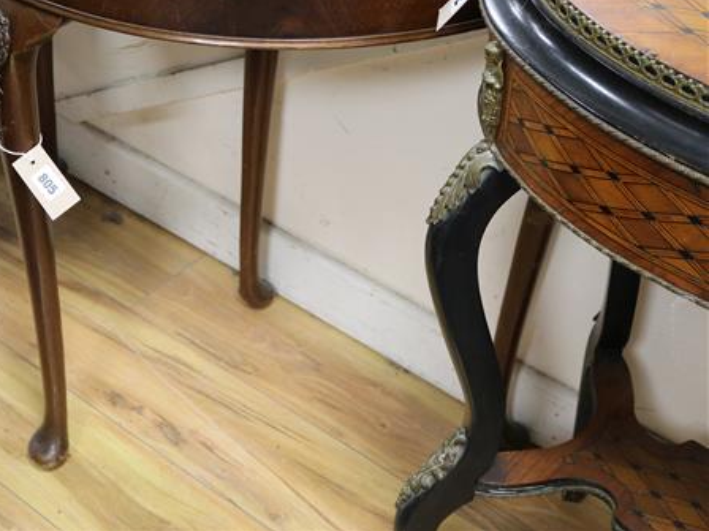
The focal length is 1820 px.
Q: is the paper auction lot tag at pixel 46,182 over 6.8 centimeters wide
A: no
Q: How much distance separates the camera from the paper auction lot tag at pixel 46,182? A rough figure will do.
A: ~156 centimeters
